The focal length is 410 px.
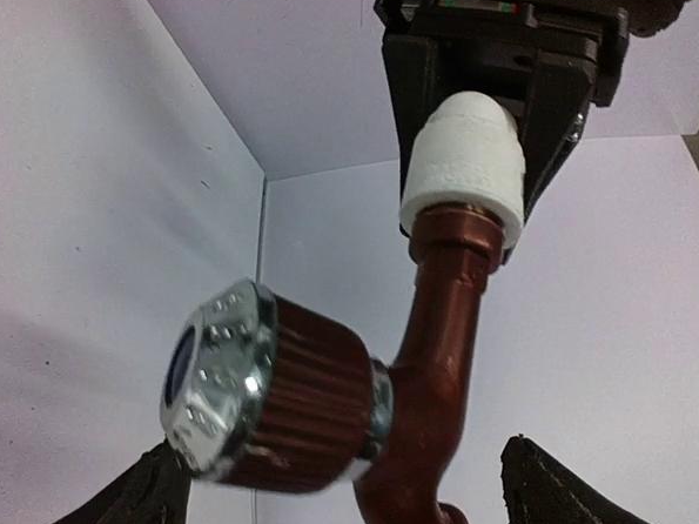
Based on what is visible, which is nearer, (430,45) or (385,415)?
(385,415)

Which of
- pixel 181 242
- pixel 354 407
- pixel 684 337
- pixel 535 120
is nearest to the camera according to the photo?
pixel 354 407

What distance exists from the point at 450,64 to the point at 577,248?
62.1cm

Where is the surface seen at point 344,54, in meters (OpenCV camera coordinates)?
(-0.006, -0.310, 0.553)

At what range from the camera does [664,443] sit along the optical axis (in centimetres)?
47.3

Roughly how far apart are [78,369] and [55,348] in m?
0.03

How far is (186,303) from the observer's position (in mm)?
469

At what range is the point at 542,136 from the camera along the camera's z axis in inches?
4.77

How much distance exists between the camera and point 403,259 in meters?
0.70

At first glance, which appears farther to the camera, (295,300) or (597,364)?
(295,300)

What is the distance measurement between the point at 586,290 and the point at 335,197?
1.626 ft

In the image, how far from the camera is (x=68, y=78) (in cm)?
28.9

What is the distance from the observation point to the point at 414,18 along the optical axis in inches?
5.22

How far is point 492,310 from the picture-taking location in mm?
631

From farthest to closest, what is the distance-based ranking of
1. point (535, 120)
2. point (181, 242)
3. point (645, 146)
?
point (645, 146), point (181, 242), point (535, 120)

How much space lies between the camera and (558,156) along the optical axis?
0.13 meters

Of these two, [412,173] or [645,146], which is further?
[645,146]

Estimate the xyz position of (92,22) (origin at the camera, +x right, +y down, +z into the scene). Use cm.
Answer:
(-26.7, -25.0, 31.2)

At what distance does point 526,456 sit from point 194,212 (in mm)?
509

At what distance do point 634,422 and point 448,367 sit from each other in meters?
0.65

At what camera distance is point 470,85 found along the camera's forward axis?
0.501ft

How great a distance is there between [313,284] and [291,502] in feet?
1.22

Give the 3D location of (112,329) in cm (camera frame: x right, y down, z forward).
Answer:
(-22.3, 6.3, 33.3)
